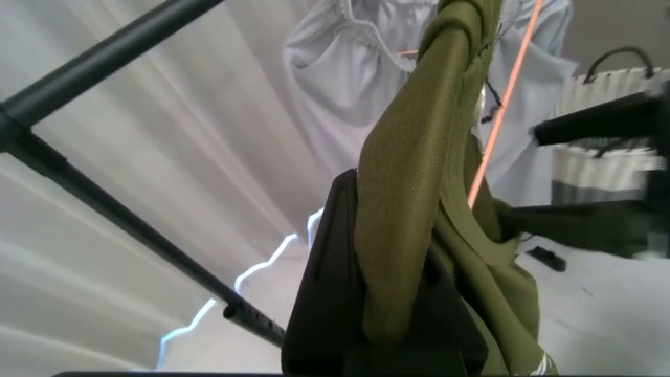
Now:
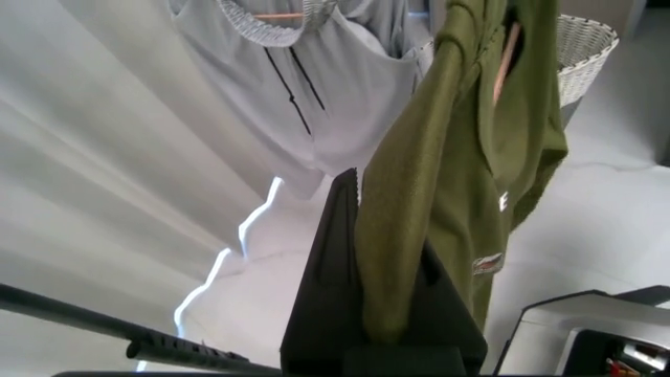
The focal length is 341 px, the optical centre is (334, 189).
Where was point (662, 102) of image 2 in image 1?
out of view
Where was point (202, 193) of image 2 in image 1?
[286, 179]
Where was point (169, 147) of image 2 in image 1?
[270, 133]
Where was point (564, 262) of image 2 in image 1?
[643, 347]
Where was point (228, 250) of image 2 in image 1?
[295, 236]
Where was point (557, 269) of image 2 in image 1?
[632, 352]
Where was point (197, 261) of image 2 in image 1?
[264, 238]
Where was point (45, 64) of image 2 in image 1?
[195, 47]
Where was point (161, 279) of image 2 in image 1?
[233, 246]
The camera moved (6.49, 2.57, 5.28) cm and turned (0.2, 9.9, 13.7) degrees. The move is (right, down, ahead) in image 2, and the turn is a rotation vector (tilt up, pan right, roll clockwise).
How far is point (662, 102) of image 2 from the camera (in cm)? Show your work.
In image 1: out of view, so can't triangulate
Depth ≈ 115.6 cm
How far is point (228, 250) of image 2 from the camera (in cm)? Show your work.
In image 1: (295, 236)
Lens distortion: small
Corrected for the turn = (295, 236) rotated by (-0.2, -9.9, -13.7) degrees = (247, 254)
Disparity in x = 247 − 228 = 19 px
Pixels from centre = 247 − 334 = -87 px
Depth = (focal length × move right − pixels from centre × move ahead) ÷ disparity = (341 × 6.49 − (-87) × 5.28) ÷ 19 = (2213.09 − (-459.36)) ÷ 19 = 2672.45 ÷ 19 = 140.7 cm
